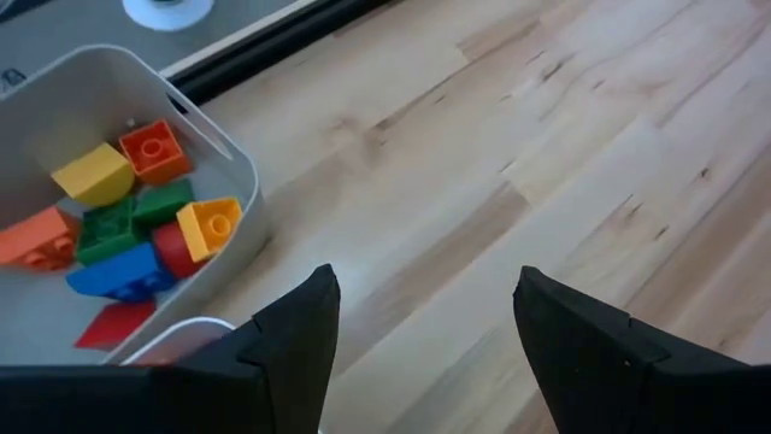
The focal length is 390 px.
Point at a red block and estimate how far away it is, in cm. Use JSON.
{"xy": [170, 245], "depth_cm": 24.1}
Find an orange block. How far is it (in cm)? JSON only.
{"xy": [39, 240], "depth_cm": 22.7}
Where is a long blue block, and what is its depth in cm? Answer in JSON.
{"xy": [129, 276], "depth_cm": 22.6}
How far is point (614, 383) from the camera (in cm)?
6.4
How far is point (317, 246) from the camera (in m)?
0.28
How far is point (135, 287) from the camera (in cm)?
23.2
